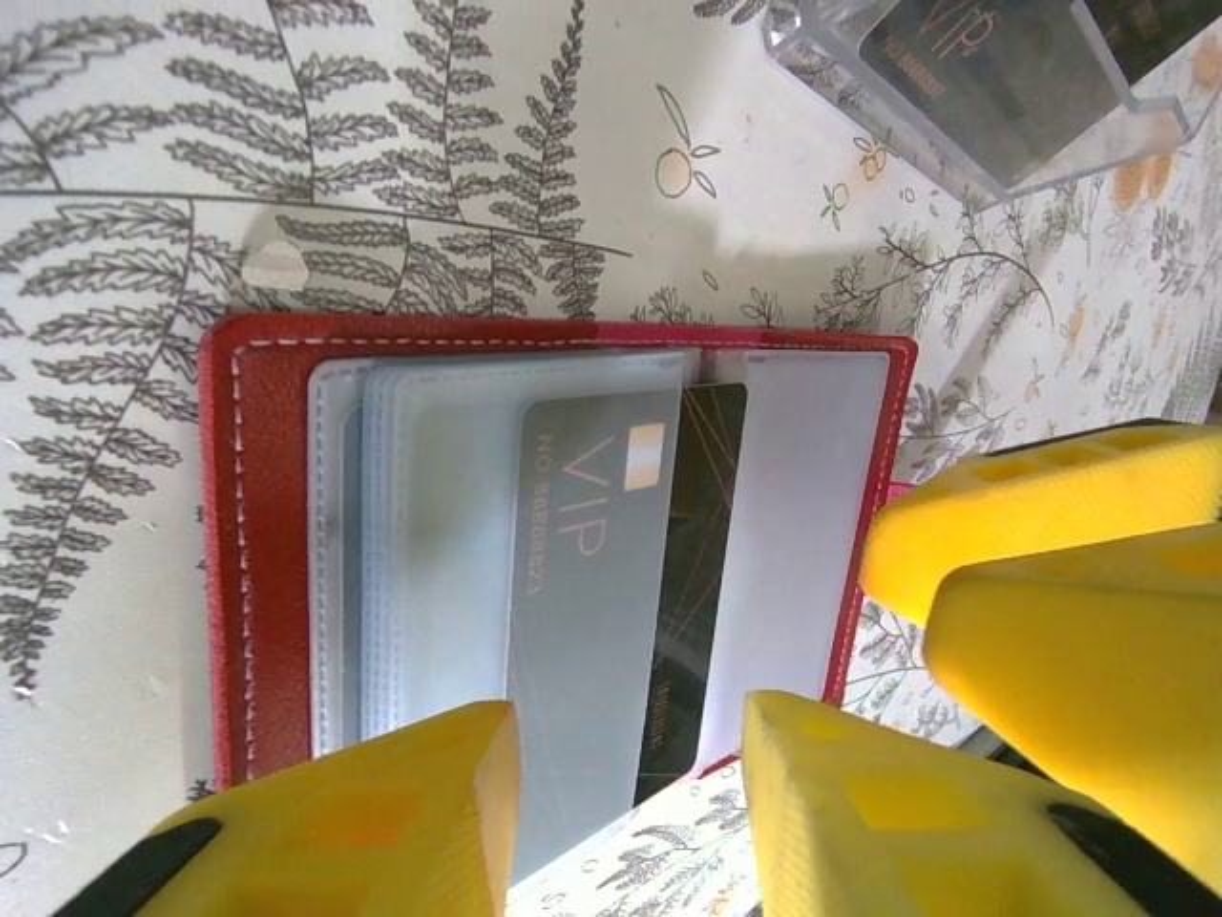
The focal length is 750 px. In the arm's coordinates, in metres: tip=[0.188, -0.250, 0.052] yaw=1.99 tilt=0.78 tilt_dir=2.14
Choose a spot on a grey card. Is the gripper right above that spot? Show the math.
Grey card: at (583, 574)
Going straight down, the gripper lands at: (504, 646)
Offset right in the picture ~ 0.016 m
Offset up in the picture ~ 0.006 m
Picture right, in the arm's axes = (cos(yaw), sin(yaw)) = (cos(1.99), sin(1.99)) = (-0.407, 0.913)
Picture up, in the arm's axes = (-sin(yaw), cos(yaw)) = (-0.913, -0.407)
Move = offset right * picture right + offset up * picture up = 0.016 * (-0.407, 0.913) + 0.006 * (-0.913, -0.407) = (-0.012, 0.012) m
New position = tip + move = (0.188, -0.250) + (-0.012, 0.012) = (0.176, -0.238) m
Length of the move = sqrt((-0.012)**2 + 0.012**2) = 0.017 m
Lined up (within 0.02 m)? 0.017 < 0.02, so yes
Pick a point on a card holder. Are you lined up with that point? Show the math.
Card holder: at (268, 574)
Going straight down, the gripper lands at: (504, 646)
Offset right in the picture ~ -0.029 m
Offset up in the picture ~ 0.021 m
Picture right, in the arm's axes = (cos(yaw), sin(yaw)) = (cos(1.99), sin(1.99)) = (-0.407, 0.913)
Picture up, in the arm's axes = (-sin(yaw), cos(yaw)) = (-0.913, -0.407)
Move = offset right * picture right + offset up * picture up = -0.029 * (-0.407, 0.913) + 0.021 * (-0.913, -0.407) = (-0.007, -0.035) m
New position = tip + move = (0.188, -0.250) + (-0.007, -0.035) = (0.181, -0.285) m
Length of the move = sqrt((-0.007)**2 + (-0.035)**2) = 0.036 m
Lined up (within 0.02 m)? 0.036 >= 0.02, so no
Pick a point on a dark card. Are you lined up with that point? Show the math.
Dark card: at (692, 554)
Going straight down, the gripper lands at: (504, 646)
Offset right in the picture ~ 0.044 m
Offset up in the picture ~ -0.001 m
Picture right, in the arm's axes = (cos(yaw), sin(yaw)) = (cos(1.99), sin(1.99)) = (-0.407, 0.913)
Picture up, in the arm's axes = (-sin(yaw), cos(yaw)) = (-0.913, -0.407)
Move = offset right * picture right + offset up * picture up = 0.044 * (-0.407, 0.913) + (-0.001) * (-0.913, -0.407) = (-0.017, 0.041) m
New position = tip + move = (0.188, -0.250) + (-0.017, 0.041) = (0.171, -0.209) m
Length of the move = sqrt((-0.017)**2 + 0.041**2) = 0.044 m
Lined up (within 0.02 m)? 0.044 >= 0.02, so no
